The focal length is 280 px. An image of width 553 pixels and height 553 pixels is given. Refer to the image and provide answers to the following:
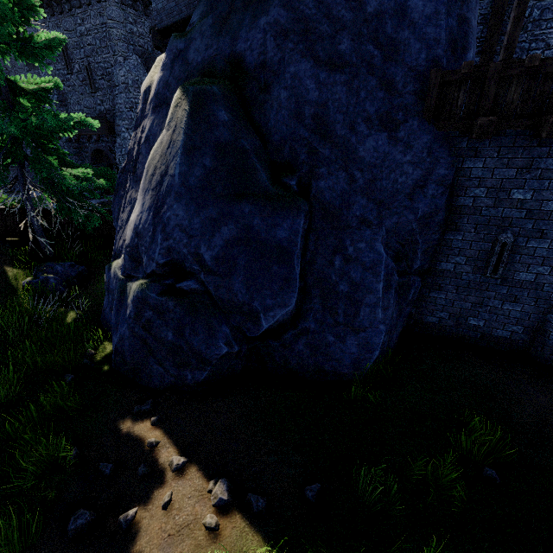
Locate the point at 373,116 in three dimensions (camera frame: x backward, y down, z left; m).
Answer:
(-5.48, -3.18, -1.93)

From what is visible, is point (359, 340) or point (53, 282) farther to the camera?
point (53, 282)

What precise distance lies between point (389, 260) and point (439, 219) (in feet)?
4.54

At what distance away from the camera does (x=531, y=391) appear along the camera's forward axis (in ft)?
18.3

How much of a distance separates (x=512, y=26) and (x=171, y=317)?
10786 mm

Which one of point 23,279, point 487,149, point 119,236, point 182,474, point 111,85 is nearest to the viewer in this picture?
point 182,474

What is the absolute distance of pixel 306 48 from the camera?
5.76 metres

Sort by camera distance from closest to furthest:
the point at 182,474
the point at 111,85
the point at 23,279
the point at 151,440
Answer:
the point at 182,474
the point at 151,440
the point at 23,279
the point at 111,85

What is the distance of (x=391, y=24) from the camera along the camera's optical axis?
17.5ft

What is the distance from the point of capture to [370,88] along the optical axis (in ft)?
17.9

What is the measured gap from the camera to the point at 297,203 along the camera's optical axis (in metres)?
5.62

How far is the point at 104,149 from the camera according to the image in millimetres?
23672

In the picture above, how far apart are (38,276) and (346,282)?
31.6 feet

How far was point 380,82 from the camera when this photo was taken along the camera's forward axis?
543cm

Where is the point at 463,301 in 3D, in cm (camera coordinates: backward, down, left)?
(-665, 59, -450)

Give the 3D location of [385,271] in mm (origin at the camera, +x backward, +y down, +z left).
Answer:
(-5809, -100, -2296)

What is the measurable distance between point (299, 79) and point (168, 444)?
745 cm

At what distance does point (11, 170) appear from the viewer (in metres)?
29.7

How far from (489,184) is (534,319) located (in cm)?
325

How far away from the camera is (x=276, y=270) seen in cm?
548

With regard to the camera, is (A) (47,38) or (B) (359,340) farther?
(A) (47,38)

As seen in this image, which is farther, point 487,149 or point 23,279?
point 23,279

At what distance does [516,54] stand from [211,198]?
39.1 feet
